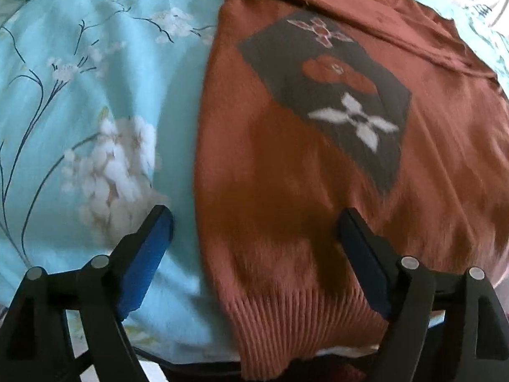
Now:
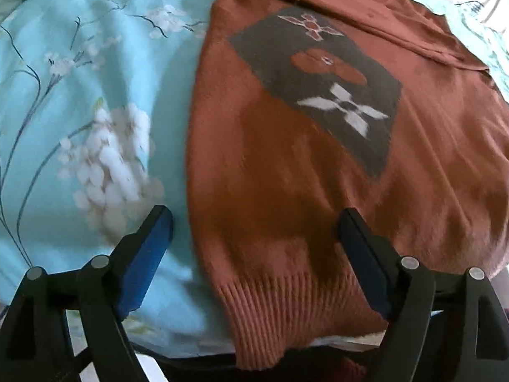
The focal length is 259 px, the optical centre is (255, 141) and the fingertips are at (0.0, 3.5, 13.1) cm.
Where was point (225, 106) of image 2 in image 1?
[234, 117]
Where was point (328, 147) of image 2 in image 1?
[338, 163]
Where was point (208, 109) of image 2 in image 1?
[216, 120]
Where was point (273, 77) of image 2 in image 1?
[282, 86]
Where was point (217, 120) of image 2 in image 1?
[225, 132]
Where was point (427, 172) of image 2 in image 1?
[436, 185]
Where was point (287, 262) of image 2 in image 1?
[295, 278]
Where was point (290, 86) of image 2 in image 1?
[300, 97]
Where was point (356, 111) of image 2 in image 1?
[367, 124]
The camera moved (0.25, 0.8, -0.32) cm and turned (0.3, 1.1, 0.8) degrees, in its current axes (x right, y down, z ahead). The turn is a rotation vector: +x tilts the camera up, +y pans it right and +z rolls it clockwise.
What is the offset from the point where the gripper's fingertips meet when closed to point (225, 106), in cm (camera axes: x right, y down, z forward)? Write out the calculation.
Match in image 1: (234, 117)
Lens distortion: small
With the camera's turn undone = (234, 117) rotated by (-0.3, -1.1, -0.8) degrees = (229, 119)
Parallax in y = 119 - 106 = 13 px
Pixels from centre = 119 - 141 = -22 px
Depth = (focal length * move down - pixels from centre * move ahead) / parallax = (259 * 0.8 - (-22) * (-0.32)) / 13 = (207.2 - 7.04) / 13 = 200.16 / 13 = 15.4 cm
Right of the camera = (x - centre x) * depth / focal length = (225 - 255) * 15.4 / 259 = -1.8 cm
Down from the camera = (y - centre y) * depth / focal length = (106 - 141) * 15.4 / 259 = -2.1 cm
Offset = (right, down, depth) - fingertips = (-1.8, -2.1, 15.4) - (0.0, 3.5, 13.1) = (-1.8, -5.6, 2.3) cm
Between the fingers? no
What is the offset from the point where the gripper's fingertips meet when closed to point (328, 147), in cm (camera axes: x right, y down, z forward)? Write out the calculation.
Match in image 1: (338, 163)
Lens distortion: small
With the camera's turn undone = (338, 163) rotated by (-0.3, -1.1, -0.8) degrees = (333, 163)
Parallax in y = 163 - 147 = 16 px
Pixels from centre = 163 - 141 = 22 px
Depth = (focal length * move down - pixels from centre * move ahead) / parallax = (259 * 0.8 - 22 * (-0.32)) / 16 = (207.2 - (-7.04)) / 16 = 214.24 / 16 = 13.4 cm
Right of the camera = (x - centre x) * depth / focal length = (328 - 255) * 13.4 / 259 = 3.8 cm
Down from the camera = (y - centre y) * depth / focal length = (147 - 141) * 13.4 / 259 = 0.3 cm
Offset = (right, down, depth) - fingertips = (3.8, 0.3, 13.4) - (0.0, 3.5, 13.1) = (3.8, -3.2, 0.3) cm
Between the fingers? no
